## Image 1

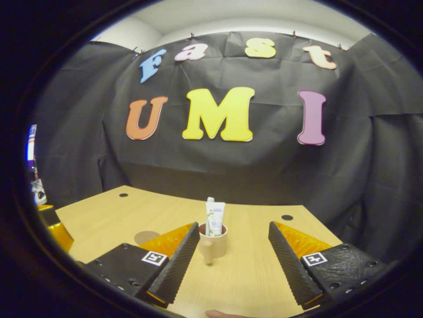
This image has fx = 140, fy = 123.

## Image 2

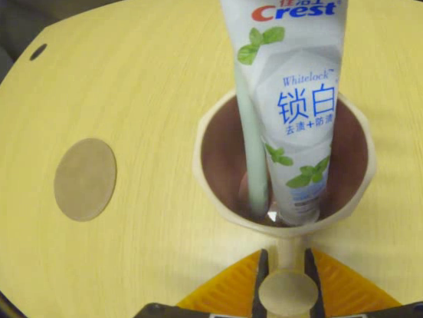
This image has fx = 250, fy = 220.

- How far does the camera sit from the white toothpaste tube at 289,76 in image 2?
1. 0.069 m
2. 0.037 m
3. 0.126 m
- 1. 0.069 m
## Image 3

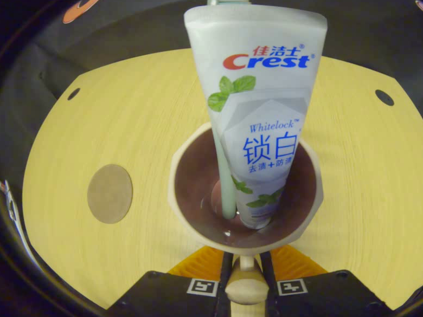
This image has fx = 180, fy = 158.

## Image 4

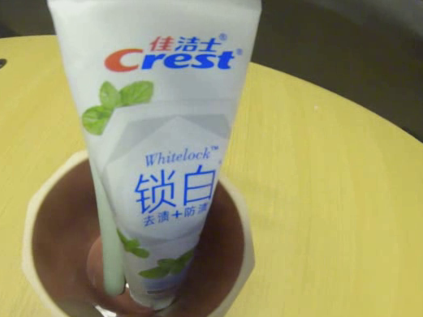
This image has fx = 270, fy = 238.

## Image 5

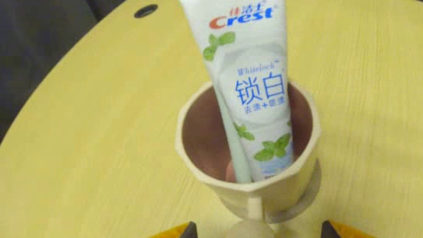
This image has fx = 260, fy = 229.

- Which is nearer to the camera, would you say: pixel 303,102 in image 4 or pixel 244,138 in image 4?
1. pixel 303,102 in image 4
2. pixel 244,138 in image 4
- 2. pixel 244,138 in image 4
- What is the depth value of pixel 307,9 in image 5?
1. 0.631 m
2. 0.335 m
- 2. 0.335 m
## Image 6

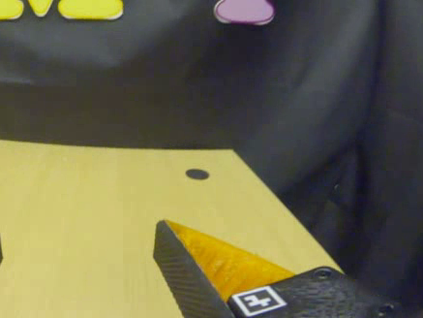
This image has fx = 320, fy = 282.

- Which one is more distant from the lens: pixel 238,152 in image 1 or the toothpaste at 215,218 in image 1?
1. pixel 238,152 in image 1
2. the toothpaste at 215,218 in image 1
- 1. pixel 238,152 in image 1
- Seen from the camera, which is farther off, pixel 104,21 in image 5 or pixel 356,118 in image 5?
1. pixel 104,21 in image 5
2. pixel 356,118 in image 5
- 1. pixel 104,21 in image 5
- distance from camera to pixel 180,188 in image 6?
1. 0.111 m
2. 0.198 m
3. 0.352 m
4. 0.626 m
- 4. 0.626 m
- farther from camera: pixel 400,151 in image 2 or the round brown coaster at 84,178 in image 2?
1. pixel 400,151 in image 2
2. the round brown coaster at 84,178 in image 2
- 2. the round brown coaster at 84,178 in image 2
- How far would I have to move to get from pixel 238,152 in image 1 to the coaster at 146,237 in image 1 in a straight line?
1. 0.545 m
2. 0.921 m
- 1. 0.545 m
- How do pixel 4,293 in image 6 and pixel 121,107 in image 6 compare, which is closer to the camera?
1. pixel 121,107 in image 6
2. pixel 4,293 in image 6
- 2. pixel 4,293 in image 6
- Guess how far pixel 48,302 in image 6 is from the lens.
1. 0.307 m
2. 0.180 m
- 1. 0.307 m
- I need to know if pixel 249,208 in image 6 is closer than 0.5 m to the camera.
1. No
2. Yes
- 1. No
